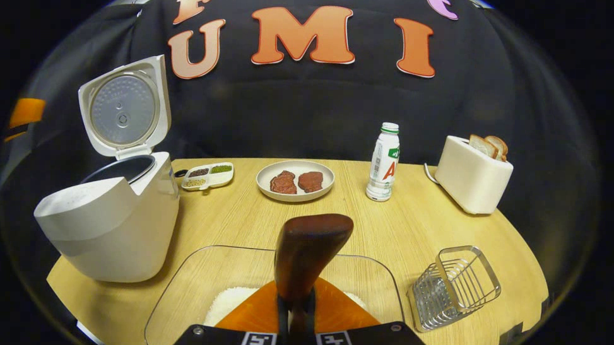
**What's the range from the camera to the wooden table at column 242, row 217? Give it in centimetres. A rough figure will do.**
Maybe 39 cm.

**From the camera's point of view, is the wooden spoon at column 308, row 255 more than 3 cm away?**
yes

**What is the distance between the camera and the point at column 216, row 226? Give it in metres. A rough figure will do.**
0.36 m, roughly.

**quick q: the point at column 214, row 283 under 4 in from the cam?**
no

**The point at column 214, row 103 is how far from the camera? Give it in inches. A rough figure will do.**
About 27 in from the camera.

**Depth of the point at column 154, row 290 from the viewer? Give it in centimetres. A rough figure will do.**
19 cm or so.

